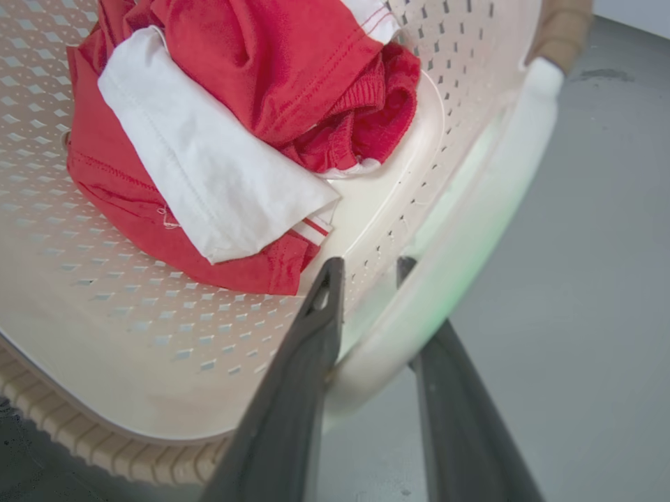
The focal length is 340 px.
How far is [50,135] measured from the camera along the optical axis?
0.266 meters

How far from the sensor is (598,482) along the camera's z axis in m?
0.281

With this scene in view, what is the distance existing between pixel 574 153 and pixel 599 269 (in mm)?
108

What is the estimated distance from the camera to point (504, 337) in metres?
0.301

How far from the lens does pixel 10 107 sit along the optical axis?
0.251 metres

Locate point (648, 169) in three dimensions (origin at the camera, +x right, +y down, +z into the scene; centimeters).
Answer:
(27.9, -7.4, 27.6)

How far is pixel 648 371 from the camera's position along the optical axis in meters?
0.274

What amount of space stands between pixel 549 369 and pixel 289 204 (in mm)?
270

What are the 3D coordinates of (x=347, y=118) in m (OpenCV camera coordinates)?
(0.008, -0.093, 0.239)

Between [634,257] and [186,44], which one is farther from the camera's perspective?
[634,257]

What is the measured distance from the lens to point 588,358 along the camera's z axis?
11.21 inches

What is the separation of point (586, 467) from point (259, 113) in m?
0.405

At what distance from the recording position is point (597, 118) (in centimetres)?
28.5

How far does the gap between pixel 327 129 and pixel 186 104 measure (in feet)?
0.304

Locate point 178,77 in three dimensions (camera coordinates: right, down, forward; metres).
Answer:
(-0.101, -0.112, 0.224)

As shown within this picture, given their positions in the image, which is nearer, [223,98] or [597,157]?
[223,98]

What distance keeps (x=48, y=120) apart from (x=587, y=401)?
1.643 ft

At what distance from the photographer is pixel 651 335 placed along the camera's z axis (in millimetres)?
273

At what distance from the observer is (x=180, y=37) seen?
21.5 cm

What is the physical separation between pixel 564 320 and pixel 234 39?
0.343 m
